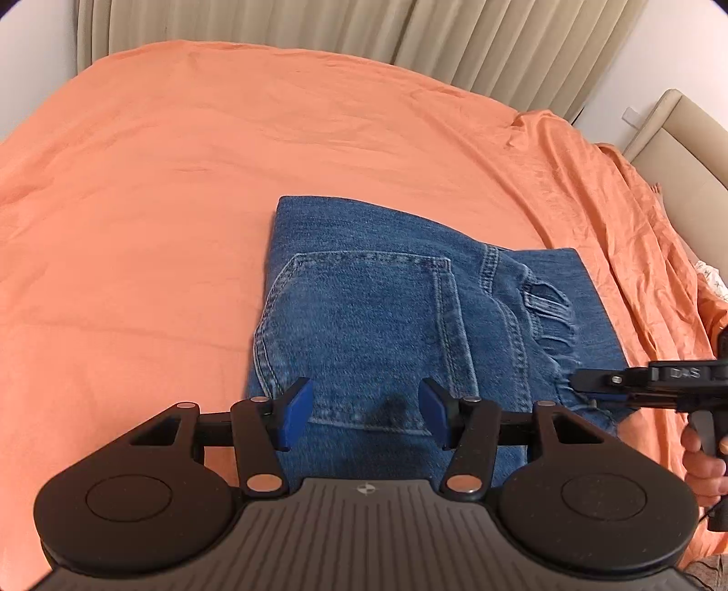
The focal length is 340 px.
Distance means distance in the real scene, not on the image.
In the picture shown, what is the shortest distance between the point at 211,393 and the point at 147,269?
107mm

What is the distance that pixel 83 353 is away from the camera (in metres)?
0.156

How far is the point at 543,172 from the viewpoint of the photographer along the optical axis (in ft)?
1.894

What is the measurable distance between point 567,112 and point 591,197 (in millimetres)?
1344

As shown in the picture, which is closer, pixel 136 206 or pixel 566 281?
pixel 136 206

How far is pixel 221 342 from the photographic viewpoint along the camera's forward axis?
0.195 m

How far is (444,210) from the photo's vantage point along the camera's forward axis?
36.0 cm

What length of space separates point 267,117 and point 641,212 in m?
0.820

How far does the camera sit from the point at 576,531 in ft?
0.130

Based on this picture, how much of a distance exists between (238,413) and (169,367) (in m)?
0.118

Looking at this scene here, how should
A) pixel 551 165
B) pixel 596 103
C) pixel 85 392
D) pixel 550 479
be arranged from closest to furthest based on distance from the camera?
1. pixel 550 479
2. pixel 85 392
3. pixel 551 165
4. pixel 596 103

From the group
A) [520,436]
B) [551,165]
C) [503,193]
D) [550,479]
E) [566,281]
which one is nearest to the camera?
[550,479]

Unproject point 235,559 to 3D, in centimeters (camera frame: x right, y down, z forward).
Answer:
(-2.0, 4.0, 3.8)

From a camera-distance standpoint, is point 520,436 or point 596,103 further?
point 596,103

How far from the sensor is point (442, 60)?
111.6 centimetres

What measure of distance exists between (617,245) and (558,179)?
0.595 ft

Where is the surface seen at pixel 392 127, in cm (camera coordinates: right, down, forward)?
(3.9, -26.0, 46.0)

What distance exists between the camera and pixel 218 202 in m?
0.265

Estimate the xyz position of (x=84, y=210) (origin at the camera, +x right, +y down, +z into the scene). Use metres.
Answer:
(-0.253, -0.080, 0.215)

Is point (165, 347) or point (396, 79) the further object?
point (396, 79)

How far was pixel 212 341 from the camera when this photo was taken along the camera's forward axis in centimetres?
19.3

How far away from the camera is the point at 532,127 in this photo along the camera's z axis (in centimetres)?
67.1

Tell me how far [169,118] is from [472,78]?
1344 millimetres
